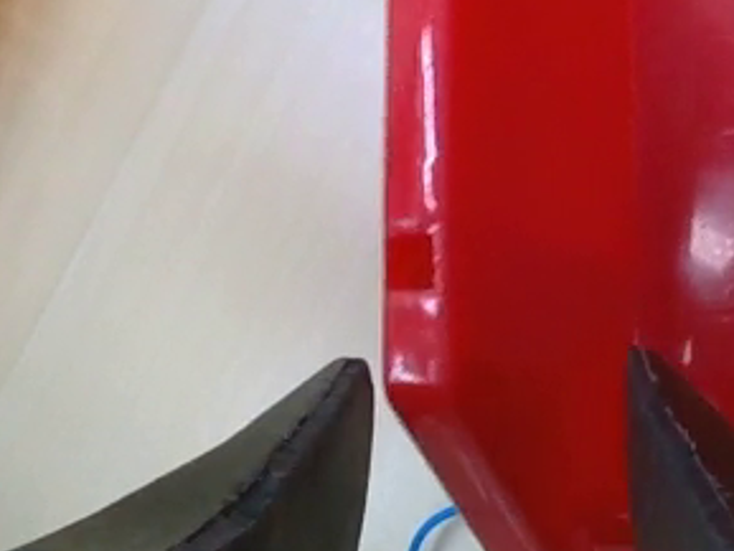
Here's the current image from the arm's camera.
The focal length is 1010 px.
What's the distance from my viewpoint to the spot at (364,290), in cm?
22.0 cm
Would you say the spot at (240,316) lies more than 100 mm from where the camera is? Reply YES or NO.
YES
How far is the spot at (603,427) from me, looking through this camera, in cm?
16.2 cm
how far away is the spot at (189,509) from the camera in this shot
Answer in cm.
9.2 cm
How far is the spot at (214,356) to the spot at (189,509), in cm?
14.9 cm
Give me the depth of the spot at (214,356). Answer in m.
0.239 m
